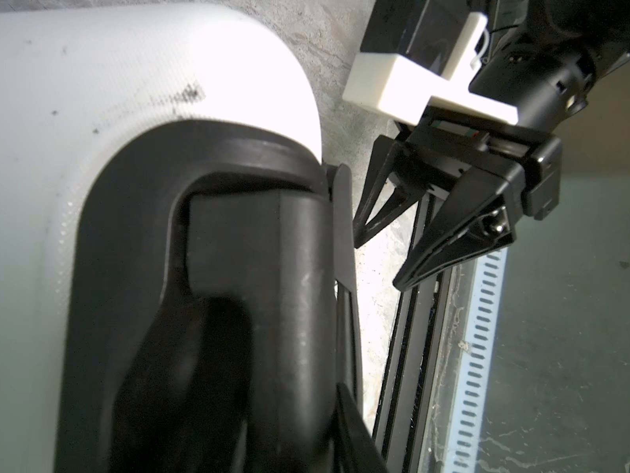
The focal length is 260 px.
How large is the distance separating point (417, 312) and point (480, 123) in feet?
0.782

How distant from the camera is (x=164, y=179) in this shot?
6.2 centimetres

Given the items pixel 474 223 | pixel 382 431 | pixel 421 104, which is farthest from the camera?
pixel 382 431

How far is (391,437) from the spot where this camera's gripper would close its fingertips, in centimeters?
30.2

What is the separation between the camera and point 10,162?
6.2 cm

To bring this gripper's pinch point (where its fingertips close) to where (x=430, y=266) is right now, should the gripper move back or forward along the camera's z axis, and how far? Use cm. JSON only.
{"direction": "forward", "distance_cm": 8.9}

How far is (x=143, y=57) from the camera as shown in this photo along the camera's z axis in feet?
0.219

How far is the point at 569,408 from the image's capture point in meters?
0.359

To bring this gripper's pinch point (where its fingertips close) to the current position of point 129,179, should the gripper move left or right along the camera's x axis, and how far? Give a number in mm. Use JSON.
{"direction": "left", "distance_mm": 36}

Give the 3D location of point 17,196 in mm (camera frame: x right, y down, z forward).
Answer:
(-77, -10, 61)

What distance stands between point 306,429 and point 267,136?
0.227 ft

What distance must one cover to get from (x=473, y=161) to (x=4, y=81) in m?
0.198

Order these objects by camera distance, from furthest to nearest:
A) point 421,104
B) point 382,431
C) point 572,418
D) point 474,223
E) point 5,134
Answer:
point 572,418
point 382,431
point 474,223
point 421,104
point 5,134

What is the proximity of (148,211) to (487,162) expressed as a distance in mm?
167

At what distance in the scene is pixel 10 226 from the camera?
0.060 m

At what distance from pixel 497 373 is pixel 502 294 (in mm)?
92

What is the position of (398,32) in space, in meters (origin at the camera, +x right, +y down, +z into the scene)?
(0.036, -0.084, 0.121)

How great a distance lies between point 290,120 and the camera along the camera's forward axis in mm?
77

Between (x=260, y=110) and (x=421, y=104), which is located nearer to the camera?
(x=260, y=110)

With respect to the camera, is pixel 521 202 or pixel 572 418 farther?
pixel 572 418

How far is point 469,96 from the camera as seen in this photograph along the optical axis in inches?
5.70

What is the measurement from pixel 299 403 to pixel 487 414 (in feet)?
1.277

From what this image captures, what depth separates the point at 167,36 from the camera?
0.068m

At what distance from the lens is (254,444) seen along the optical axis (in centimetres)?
6.2

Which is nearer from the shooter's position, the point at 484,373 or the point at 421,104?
the point at 421,104

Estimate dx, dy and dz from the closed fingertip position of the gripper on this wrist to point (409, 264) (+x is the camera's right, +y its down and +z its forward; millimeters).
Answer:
(70, -34, 86)

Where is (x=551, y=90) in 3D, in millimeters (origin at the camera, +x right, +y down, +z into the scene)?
(132, -77, 163)
